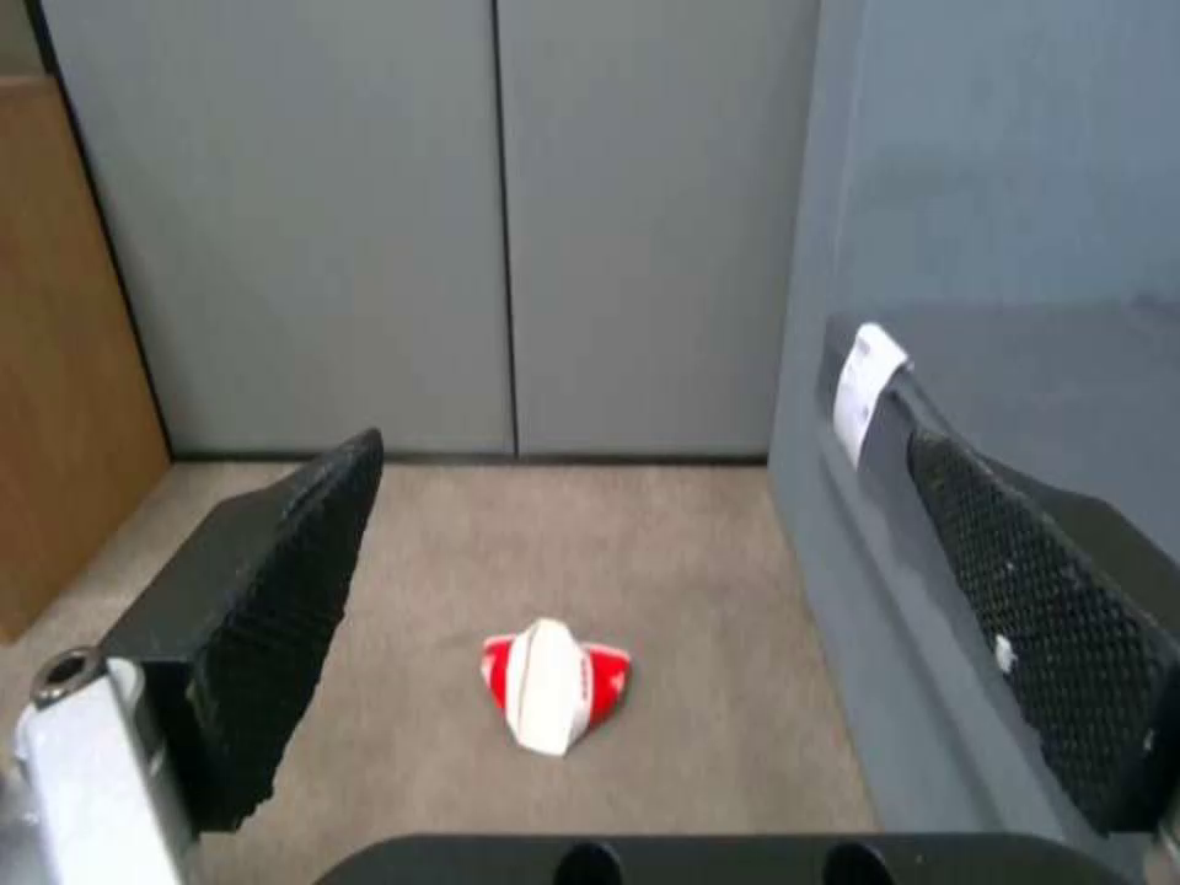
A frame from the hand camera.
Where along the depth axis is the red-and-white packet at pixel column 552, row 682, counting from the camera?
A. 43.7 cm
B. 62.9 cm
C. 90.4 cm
B. 62.9 cm

